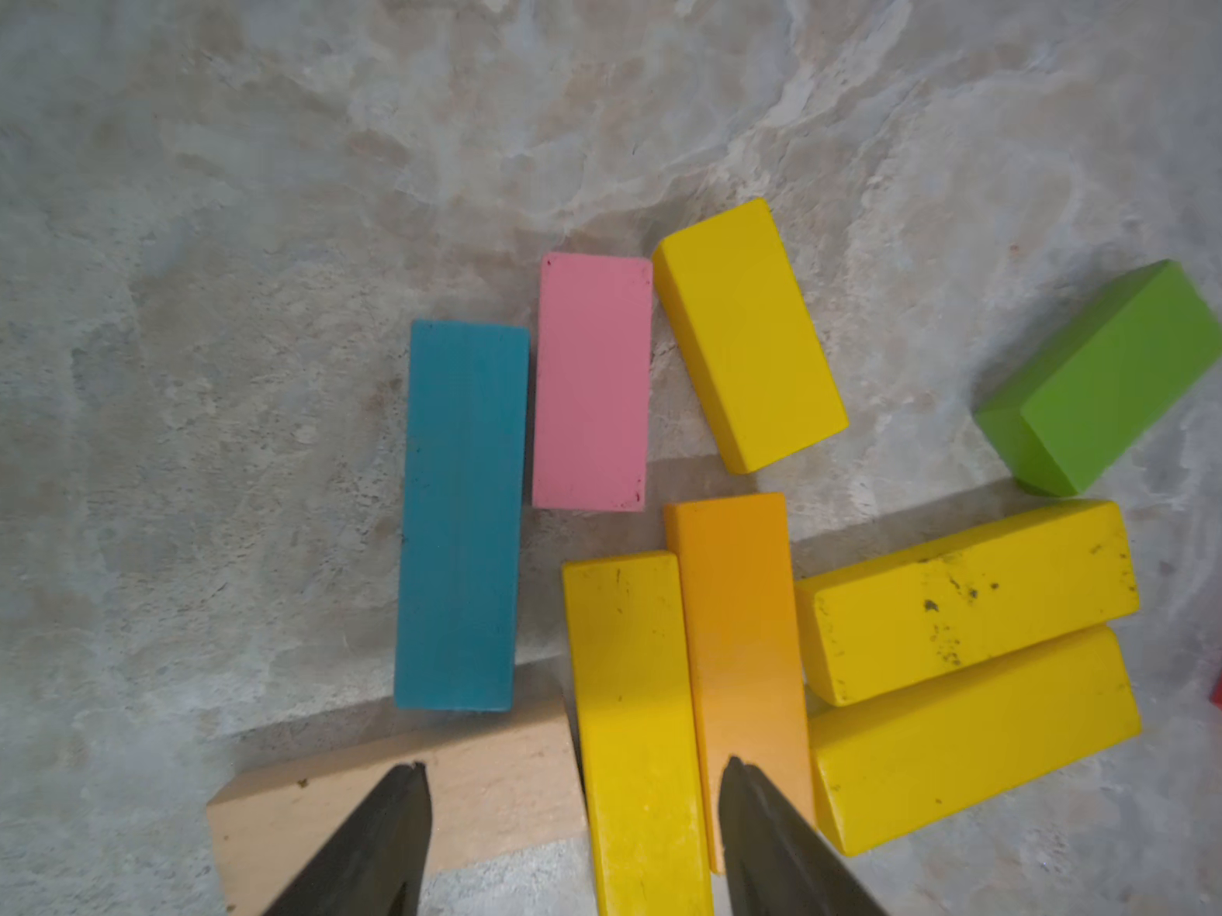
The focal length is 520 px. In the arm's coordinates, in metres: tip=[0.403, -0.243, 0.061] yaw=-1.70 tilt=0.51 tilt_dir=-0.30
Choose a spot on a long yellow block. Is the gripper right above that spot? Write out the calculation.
Long yellow block: pixel (630, 724)
Spot straight below the gripper: (564, 711)
Offset right in the image: about 0.017 m
Offset up in the image: about -0.004 m
Image right, in the arm's axes = (cos(yaw), sin(yaw)) = (cos(-1.70), sin(-1.70)) = (-0.129, -0.992)
Image up, in the arm's axes = (-sin(yaw), cos(yaw)) = (0.992, -0.129)
Move = offset right * image right + offset up * image up = 0.017 * (-0.129, -0.992) + (-0.004) * (0.992, -0.129) = (-0.006, -0.016) m
Goal = tip + move = (0.403, -0.243) + (-0.006, -0.016) = (0.397, -0.259) m
Length of the move = sqrt((-0.006)^2 + (-0.016)^2) = 0.017 m
Lined up (within 0.02 m)? 0.017 < 0.02, so yes
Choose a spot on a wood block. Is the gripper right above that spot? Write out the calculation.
Wood block: pixel (489, 786)
Spot straight below the gripper: (564, 711)
Offset right in the image: about -0.018 m
Offset up in the image: about -0.016 m
Image right, in the arm's axes = (cos(yaw), sin(yaw)) = (cos(-1.70), sin(-1.70)) = (-0.129, -0.992)
Image up, in the arm's axes = (-sin(yaw), cos(yaw)) = (0.992, -0.129)
Move = offset right * image right + offset up * image up = -0.018 * (-0.129, -0.992) + (-0.016) * (0.992, -0.129) = (-0.014, 0.020) m
Goal = tip + move = (0.403, -0.243) + (-0.014, 0.020) = (0.389, -0.223) m
Length of the move = sqrt((-0.014)^2 + 0.020^2) = 0.024 m
Lined up (within 0.02 m)? 0.024 >= 0.02, so no
